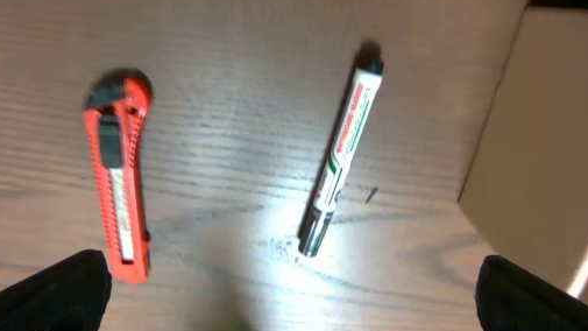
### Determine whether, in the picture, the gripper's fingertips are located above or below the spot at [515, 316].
The gripper's fingertips appear above the spot at [515, 316] in the picture.

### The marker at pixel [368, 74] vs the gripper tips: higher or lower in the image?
The marker at pixel [368, 74] is higher in the image.

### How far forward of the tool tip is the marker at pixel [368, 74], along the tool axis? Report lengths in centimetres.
13.7 cm or so.

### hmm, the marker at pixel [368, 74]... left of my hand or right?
Hmm, right.

